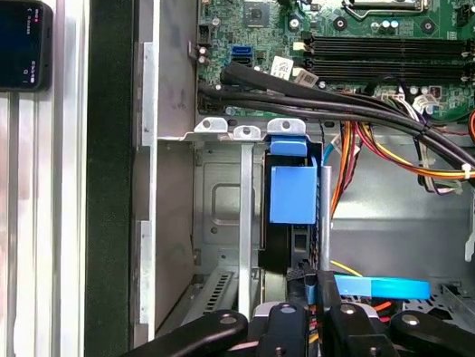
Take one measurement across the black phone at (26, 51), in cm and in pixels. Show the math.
Actual size ≈ 7.8 cm
Edge pixels: (26, 0), (26, 91)
Apparent size = 91 - 0 = 91 px
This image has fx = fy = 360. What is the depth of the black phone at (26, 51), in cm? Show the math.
Distance from the camera = focal length · actual size / apparent size = 360 · 7.8 / 91 = 30.9 cm
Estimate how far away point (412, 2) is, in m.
0.30
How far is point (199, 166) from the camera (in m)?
0.32
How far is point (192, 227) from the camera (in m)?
0.31
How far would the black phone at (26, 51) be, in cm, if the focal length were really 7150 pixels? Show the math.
Distance from the camera = focal length · actual size / apparent size = 7150 · 7.8 / 91 = 612.9 cm
